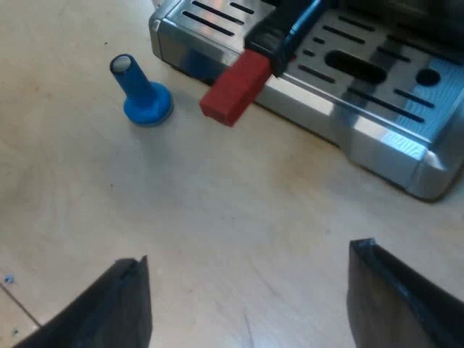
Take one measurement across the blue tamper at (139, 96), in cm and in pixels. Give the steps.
Actual size ~ 7.3 cm
Edges: (110, 68), (164, 119)
Size in pixels = sqrt((164 - 110)**2 + (119 - 68)**2) = 74 px
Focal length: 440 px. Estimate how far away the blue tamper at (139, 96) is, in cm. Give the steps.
Distance = focal length * actual size / size in pixels = 440 * 7.3 / 74 = 43.4 cm
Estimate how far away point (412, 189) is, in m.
0.360
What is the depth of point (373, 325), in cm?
10.1
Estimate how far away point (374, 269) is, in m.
0.099
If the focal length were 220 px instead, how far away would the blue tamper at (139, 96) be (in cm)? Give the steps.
Distance = focal length * actual size / size in pixels = 220 * 7.3 / 74 = 21.7 cm
